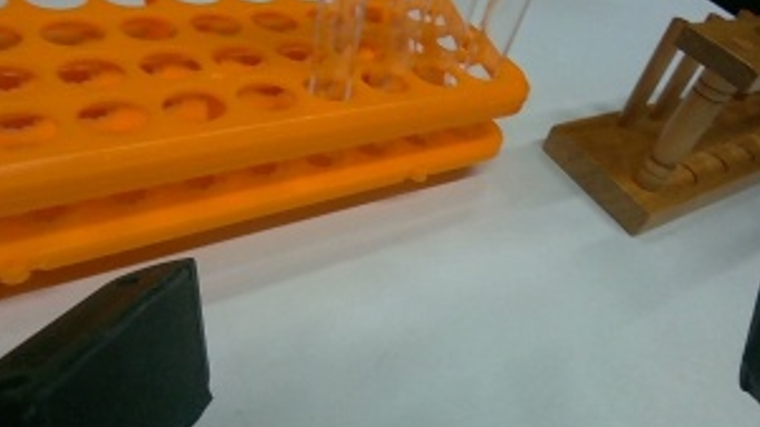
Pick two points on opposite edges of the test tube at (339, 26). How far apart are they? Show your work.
True size ≈ 1.3 cm
Endpoints: (316, 23), (359, 30)
Size in the image = sqrt((359 - 316)^2 + (30 - 23)^2) = 44 px
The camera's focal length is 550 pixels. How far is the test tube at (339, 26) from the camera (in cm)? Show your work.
Distance = focal length * true size / size in the image = 550 * 1.3 / 44 = 16.2 cm
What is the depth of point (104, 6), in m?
0.19
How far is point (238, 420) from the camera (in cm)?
15.4
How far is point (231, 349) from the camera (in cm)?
16.8
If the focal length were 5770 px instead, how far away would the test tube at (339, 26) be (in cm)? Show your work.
Distance = focal length * true size / size in the image = 5770 * 1.3 / 44 = 170.5 cm
